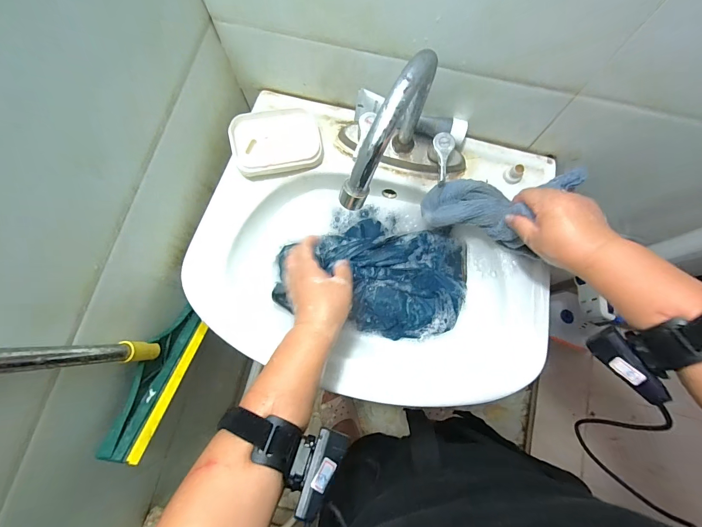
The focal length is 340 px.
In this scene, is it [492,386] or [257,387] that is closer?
[257,387]

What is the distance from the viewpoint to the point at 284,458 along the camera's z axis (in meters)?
0.269

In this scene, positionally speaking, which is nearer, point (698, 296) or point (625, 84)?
point (698, 296)

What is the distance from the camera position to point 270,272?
50.9cm

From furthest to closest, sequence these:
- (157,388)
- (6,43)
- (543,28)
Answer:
1. (157,388)
2. (543,28)
3. (6,43)

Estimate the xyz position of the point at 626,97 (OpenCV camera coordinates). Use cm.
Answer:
(31.1, -18.7, 38.0)

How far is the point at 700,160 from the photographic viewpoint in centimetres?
44.2

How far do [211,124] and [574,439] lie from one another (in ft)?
4.205

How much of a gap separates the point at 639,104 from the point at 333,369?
1.576 ft

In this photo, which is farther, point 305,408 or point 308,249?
point 308,249

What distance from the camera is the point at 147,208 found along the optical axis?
37.4 cm

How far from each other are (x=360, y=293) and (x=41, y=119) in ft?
1.215

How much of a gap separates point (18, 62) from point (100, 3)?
0.294ft

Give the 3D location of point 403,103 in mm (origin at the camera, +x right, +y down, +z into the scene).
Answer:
(39, -119, 250)

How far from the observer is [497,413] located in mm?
1128

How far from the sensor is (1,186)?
236 mm

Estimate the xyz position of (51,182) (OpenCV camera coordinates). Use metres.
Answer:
(-0.240, -0.065, 0.270)

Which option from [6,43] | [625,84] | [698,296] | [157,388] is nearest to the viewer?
[6,43]

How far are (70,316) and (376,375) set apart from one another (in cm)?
33.8

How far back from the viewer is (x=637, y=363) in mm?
301

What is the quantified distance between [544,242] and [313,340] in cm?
25.5

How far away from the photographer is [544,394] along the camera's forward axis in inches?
44.00

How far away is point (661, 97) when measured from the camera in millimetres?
386
